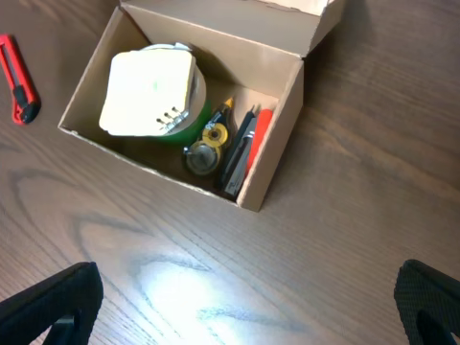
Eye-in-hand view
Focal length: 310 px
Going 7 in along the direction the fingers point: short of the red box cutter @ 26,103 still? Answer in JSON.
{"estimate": true}
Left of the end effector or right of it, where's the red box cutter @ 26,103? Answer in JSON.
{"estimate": "left"}
